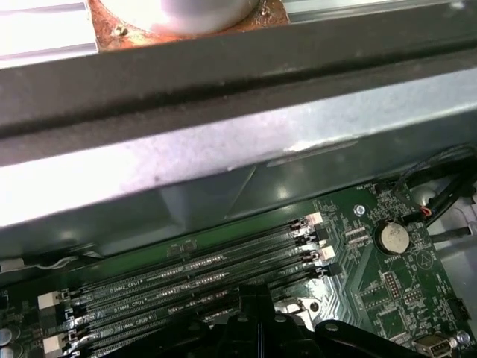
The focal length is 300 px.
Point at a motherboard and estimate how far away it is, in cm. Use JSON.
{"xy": [337, 255], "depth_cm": 18.8}
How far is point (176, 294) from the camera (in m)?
0.17
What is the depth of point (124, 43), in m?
0.22
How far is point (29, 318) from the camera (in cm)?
15.5
